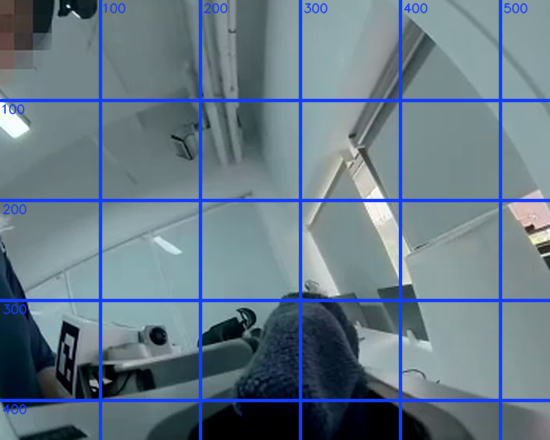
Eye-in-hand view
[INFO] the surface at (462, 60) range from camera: 0.372 m
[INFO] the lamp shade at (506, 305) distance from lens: 0.118 m
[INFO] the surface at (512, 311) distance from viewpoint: 0.114 m
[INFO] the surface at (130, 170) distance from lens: 2.751 m
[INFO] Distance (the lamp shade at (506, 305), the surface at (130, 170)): 3.325 m
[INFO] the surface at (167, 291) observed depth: 2.352 m
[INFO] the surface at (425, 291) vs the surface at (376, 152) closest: The surface at (425, 291)
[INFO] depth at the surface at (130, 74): 2.203 m
